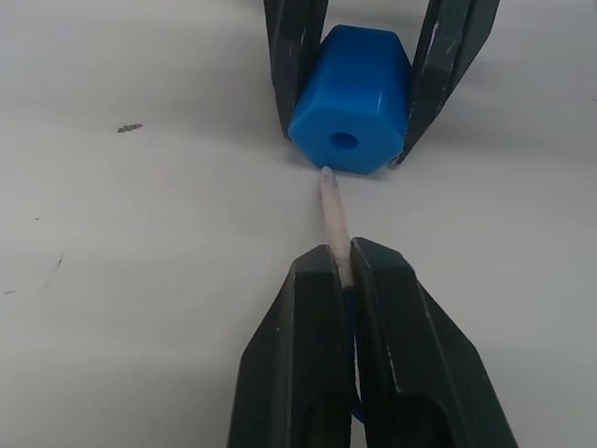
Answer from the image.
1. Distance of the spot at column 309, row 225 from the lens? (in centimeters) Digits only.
11.2
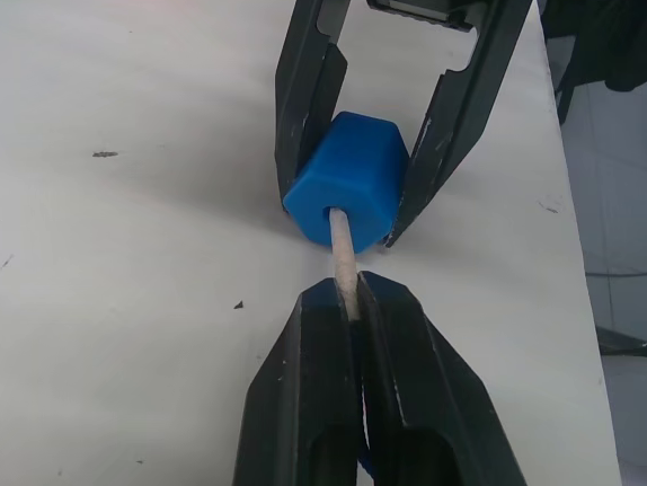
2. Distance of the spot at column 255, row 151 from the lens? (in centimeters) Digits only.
14.7
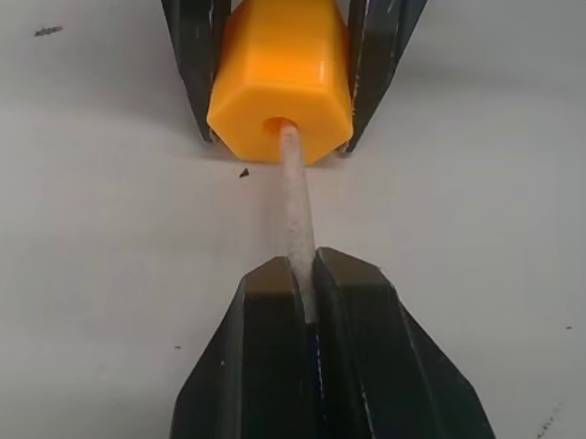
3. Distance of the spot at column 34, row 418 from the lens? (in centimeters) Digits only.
10.1
